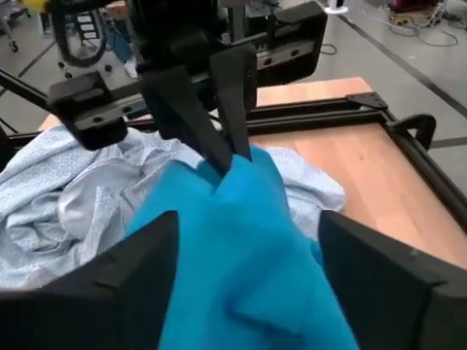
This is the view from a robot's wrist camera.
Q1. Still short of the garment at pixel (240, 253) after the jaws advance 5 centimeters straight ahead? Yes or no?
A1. No

